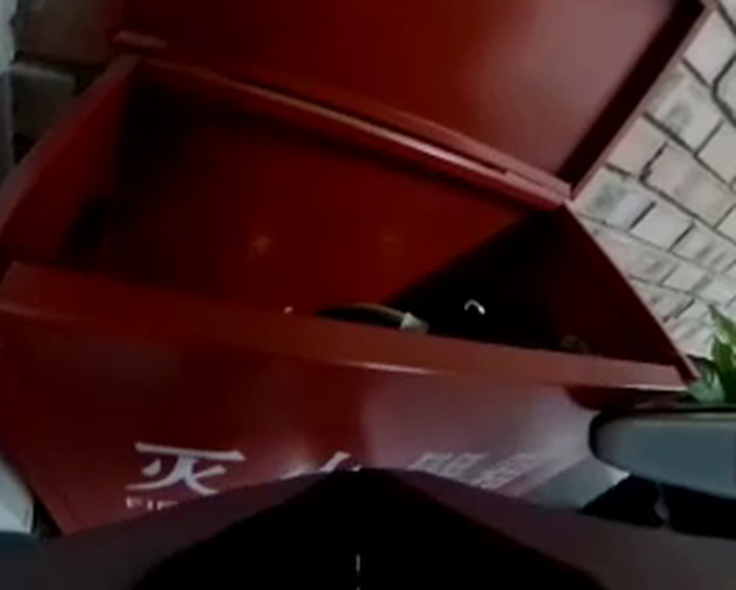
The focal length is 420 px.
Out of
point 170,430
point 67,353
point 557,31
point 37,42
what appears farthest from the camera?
point 557,31

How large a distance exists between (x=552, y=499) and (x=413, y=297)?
0.759 metres

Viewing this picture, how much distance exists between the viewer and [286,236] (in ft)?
1.005

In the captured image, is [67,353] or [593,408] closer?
[67,353]

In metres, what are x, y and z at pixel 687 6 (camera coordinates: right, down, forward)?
(0.236, -0.207, 0.222)

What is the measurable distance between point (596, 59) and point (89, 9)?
0.337 metres

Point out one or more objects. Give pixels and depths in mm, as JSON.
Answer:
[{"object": "red fire extinguisher box", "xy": [280, 391], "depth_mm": 126}]

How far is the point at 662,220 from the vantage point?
0.466 metres

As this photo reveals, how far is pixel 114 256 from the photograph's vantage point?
11.12 inches

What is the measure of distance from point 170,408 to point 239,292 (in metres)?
0.220

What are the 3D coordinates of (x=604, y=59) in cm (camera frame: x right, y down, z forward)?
(17.5, -17.1, 25.6)

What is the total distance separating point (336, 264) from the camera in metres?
0.337

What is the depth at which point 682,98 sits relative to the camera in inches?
12.78

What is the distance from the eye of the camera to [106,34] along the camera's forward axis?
0.596 feet

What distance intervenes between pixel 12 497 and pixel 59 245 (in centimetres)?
29.7

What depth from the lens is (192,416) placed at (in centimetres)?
12.9

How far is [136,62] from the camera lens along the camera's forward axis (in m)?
0.186

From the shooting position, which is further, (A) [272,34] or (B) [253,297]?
(B) [253,297]
